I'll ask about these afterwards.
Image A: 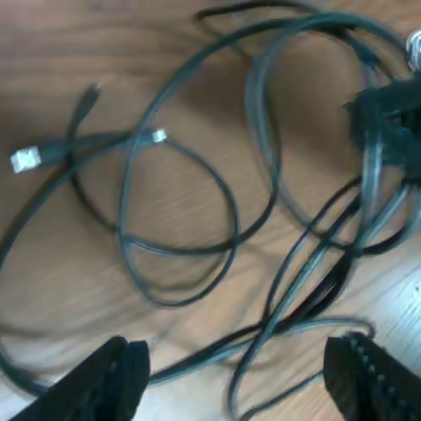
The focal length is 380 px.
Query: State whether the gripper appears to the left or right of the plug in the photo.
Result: right
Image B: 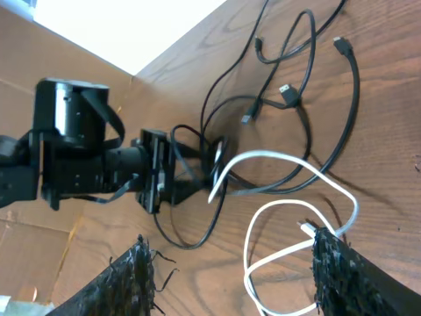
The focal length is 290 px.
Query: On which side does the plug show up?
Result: right
